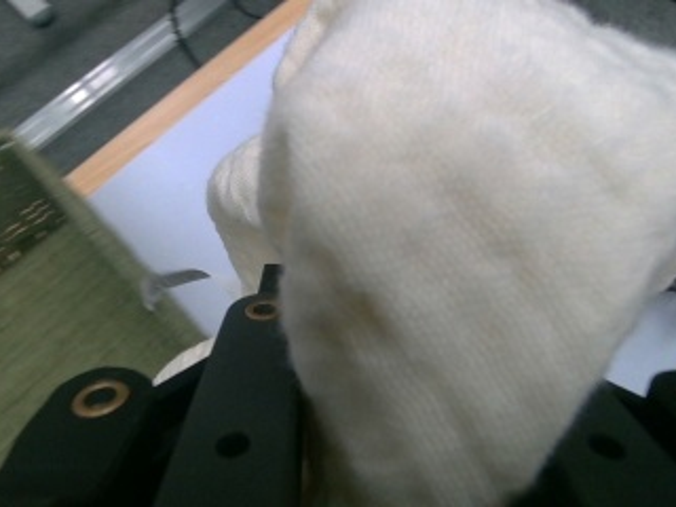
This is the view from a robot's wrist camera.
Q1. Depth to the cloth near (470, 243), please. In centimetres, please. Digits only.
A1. 5.6

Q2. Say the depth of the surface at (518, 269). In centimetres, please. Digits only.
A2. 5.6

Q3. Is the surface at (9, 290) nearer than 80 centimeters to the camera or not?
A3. Yes

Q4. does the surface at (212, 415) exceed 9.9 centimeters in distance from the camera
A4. No

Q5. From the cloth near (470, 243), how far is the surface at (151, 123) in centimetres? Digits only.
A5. 47.3

